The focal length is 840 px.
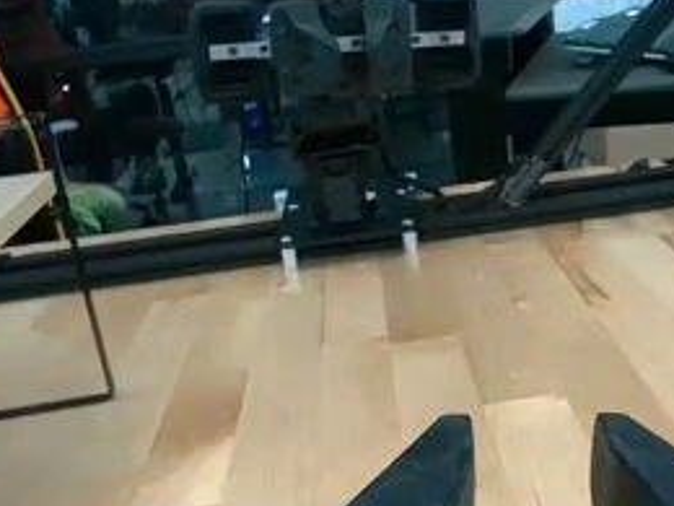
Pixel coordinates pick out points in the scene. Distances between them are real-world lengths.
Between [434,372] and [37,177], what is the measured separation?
259 millimetres

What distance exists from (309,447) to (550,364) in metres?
0.16

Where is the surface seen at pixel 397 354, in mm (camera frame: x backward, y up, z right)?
(-549, -67, 41)

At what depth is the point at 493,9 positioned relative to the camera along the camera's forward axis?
119.9 centimetres

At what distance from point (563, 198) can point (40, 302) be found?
1.561 ft

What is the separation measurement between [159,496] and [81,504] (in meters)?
0.04

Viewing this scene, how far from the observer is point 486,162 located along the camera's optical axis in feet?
3.66

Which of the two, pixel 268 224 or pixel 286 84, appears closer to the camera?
pixel 286 84

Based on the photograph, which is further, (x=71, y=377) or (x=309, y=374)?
(x=71, y=377)

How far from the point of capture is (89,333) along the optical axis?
0.67 meters

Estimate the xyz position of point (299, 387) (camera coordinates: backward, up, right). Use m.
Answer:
(-0.527, -0.084, -0.022)

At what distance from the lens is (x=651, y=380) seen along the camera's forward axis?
18.22 inches

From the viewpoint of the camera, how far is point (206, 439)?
48.6 cm

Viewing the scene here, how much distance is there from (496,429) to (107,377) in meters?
0.27

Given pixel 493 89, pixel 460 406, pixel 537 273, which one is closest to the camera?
pixel 460 406

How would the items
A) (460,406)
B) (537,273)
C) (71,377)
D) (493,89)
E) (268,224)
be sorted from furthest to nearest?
(493,89) > (268,224) > (537,273) > (71,377) > (460,406)

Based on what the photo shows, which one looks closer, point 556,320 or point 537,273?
point 556,320

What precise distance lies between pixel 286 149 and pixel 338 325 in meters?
0.18

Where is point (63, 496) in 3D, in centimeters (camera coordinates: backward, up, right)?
(-45.5, -12.8, -14.1)

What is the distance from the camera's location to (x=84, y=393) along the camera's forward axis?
1.871 ft

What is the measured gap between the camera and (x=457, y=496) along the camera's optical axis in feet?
0.26

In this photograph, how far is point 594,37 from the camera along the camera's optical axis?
1.18 meters

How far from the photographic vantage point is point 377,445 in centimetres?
44.7
